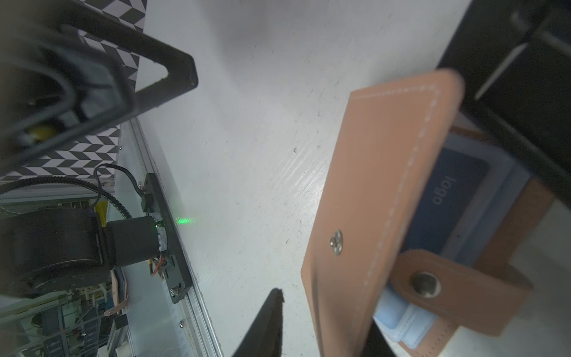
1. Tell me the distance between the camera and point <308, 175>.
About 136 mm
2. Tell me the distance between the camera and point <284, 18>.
About 140 mm
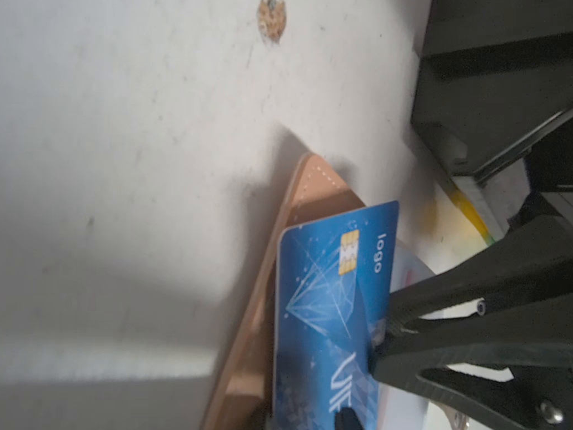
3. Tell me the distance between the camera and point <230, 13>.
About 81 mm
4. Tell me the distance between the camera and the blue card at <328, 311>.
About 108 mm
